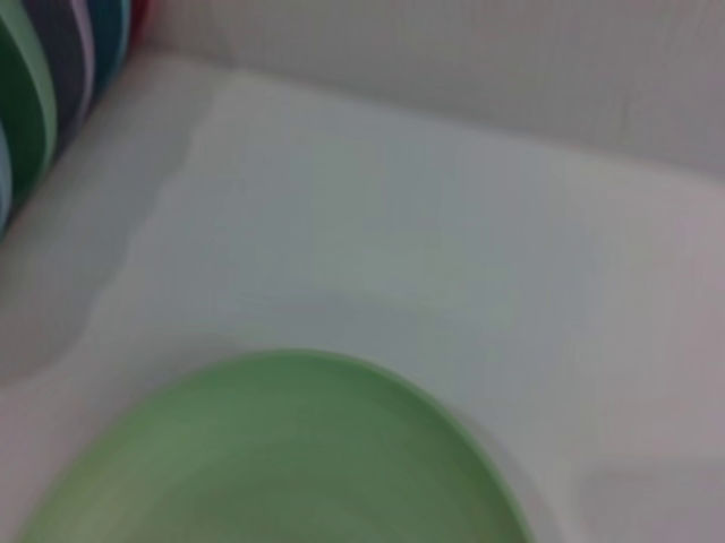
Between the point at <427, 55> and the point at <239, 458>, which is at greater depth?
the point at <427, 55>
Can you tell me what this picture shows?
A blurry close view of a pale, plain surface with a round green object in the foreground and part of a multicoloured striped object in the top left corner.
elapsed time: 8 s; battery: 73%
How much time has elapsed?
8 seconds have elapsed.
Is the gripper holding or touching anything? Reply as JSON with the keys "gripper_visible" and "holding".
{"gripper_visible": false, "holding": null}
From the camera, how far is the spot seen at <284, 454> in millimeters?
273 millimetres
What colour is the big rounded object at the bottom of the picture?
Green
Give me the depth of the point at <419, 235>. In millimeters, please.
349 millimetres
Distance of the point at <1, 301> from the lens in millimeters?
333 millimetres
